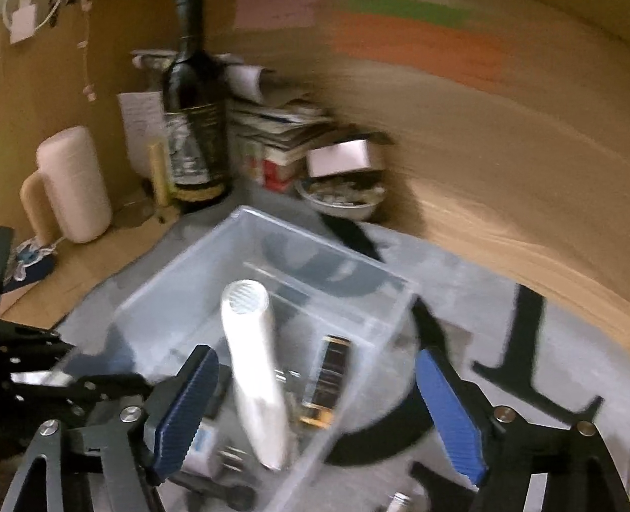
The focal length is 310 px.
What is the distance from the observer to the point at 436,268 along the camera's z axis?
1.099ft

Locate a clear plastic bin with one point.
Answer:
(183, 286)

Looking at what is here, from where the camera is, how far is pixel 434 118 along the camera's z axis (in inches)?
12.93

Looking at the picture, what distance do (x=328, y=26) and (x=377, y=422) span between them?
44.0cm

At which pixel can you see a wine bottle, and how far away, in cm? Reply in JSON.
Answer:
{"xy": [195, 105], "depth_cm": 27.3}

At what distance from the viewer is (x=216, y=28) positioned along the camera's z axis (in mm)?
397

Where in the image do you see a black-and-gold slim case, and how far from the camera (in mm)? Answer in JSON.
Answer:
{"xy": [329, 372], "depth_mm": 225}

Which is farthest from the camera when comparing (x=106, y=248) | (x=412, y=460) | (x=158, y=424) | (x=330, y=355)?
(x=106, y=248)

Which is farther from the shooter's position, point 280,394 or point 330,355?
point 330,355

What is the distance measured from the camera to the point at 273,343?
0.225 m

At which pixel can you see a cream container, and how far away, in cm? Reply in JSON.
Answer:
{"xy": [72, 180], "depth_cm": 29.0}

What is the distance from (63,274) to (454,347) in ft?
1.511

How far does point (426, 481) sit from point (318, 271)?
19.0 centimetres

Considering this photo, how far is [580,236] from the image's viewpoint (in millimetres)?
282

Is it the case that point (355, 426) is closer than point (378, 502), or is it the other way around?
point (378, 502)

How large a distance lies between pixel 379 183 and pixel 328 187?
64mm

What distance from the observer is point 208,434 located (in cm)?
15.6

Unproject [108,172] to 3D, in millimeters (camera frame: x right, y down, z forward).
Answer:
(-314, -133, 388)

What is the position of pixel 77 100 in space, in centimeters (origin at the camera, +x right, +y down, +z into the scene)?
(-32.0, -21.7, 29.1)

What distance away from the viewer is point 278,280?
292 millimetres

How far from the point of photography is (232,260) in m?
0.277
